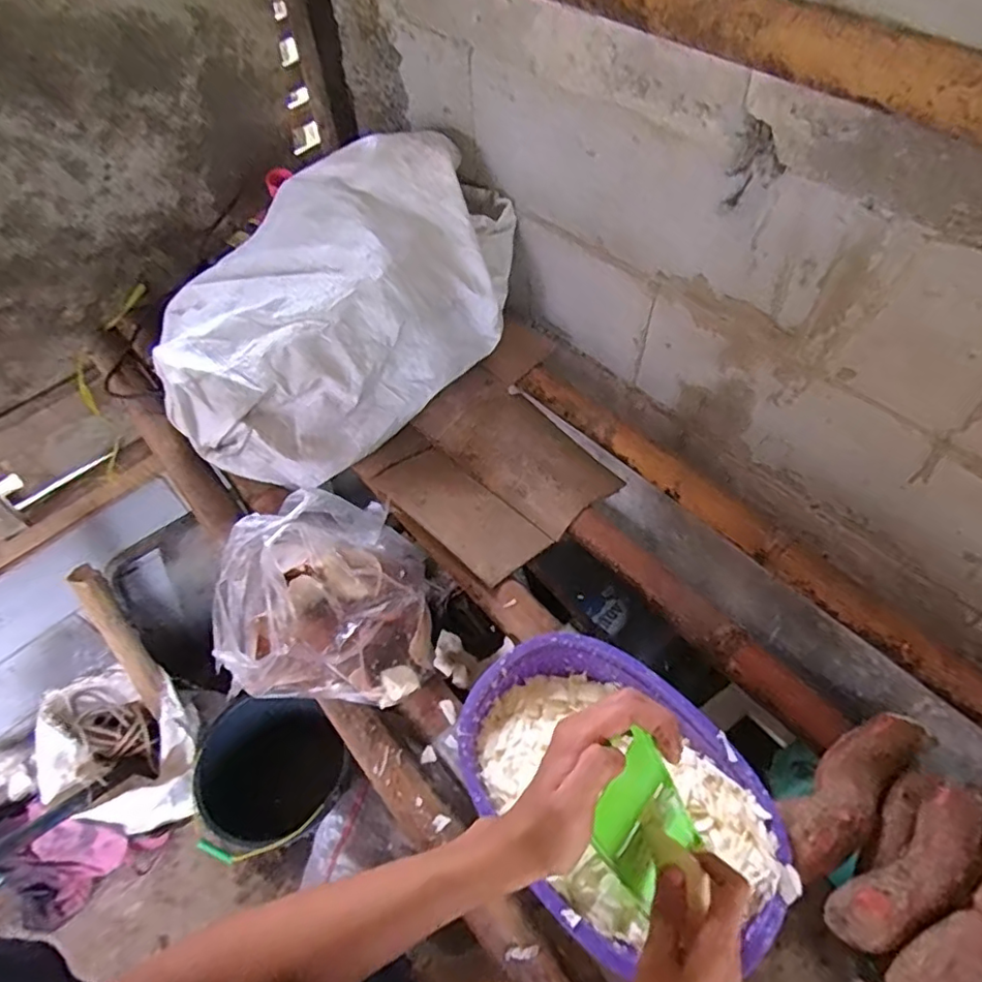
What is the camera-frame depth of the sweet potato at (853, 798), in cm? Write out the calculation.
Edge pixels: (922, 728), (794, 865)
Actual size across the line of sight ≈ 17.7 cm
Size in the image = sqrt((922 - 794)^2 + (865 - 728)^2) = 187 px
Focal length ≈ 600 px
Depth = focal length * actual size / size in the image = 600 * 17.7 / 187 = 56.8 cm
